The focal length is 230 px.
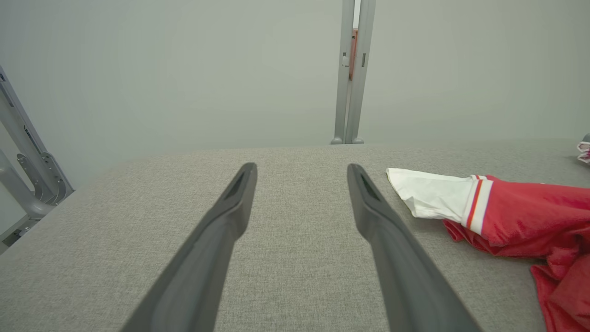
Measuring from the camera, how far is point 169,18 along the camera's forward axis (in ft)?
1.869

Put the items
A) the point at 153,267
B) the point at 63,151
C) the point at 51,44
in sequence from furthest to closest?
1. the point at 63,151
2. the point at 51,44
3. the point at 153,267

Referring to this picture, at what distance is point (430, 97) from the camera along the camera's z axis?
0.692 metres

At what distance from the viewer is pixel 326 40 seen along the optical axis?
61.4cm

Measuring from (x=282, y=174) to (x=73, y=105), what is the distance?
757 mm

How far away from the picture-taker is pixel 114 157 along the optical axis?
0.762 meters

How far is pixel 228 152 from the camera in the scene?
425mm

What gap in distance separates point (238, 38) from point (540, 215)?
0.666 m

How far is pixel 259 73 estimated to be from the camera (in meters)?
0.649

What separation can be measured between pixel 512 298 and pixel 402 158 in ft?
0.762

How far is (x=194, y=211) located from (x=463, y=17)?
0.788 m

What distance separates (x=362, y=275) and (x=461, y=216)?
0.112m

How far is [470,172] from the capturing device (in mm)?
339

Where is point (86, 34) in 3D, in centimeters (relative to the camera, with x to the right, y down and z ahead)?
(-55.6, -33.0, 57.5)

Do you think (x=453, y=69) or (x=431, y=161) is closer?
(x=431, y=161)

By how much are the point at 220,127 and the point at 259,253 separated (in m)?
0.576

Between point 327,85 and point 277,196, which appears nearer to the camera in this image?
point 277,196

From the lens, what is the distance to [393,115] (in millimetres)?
719

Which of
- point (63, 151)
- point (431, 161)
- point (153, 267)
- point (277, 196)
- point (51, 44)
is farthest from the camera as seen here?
point (63, 151)

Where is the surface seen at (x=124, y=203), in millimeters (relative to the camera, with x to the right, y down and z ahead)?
(-233, 62, 303)

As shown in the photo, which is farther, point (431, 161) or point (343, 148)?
point (343, 148)

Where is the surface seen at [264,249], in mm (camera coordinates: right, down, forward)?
(-31, 92, 229)

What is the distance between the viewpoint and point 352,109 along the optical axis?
0.711 meters
